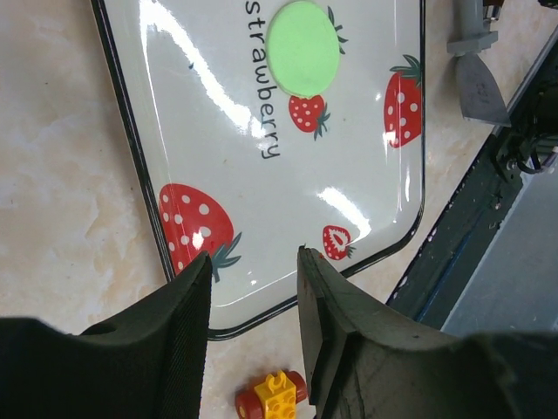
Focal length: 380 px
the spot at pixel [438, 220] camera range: 443mm
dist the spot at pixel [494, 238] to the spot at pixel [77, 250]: 502mm
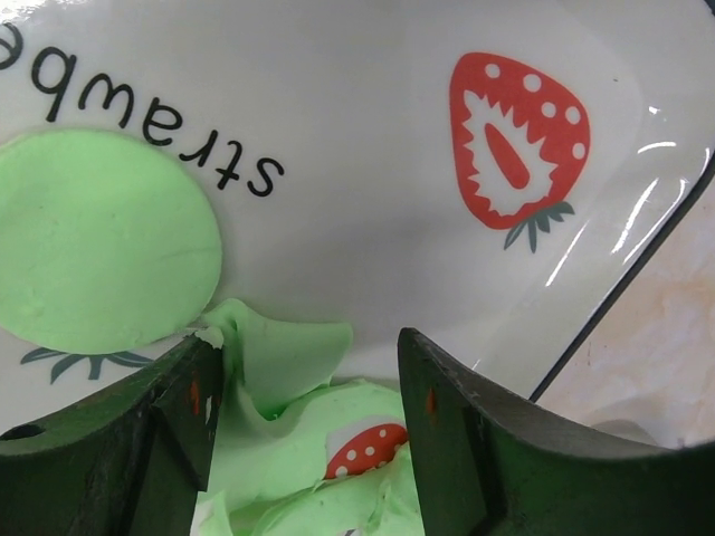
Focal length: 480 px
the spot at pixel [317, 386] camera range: 166mm
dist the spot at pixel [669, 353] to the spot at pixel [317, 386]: 168mm
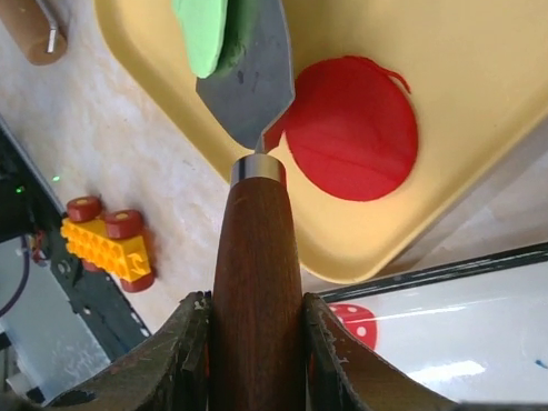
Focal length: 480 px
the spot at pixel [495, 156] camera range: 169mm
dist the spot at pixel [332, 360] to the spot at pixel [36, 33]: 337mm
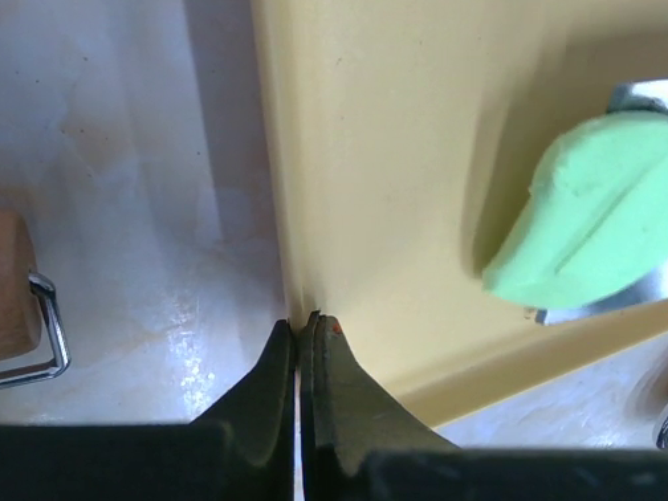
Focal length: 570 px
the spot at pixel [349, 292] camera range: 158mm
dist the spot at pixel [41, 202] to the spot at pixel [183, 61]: 42mm
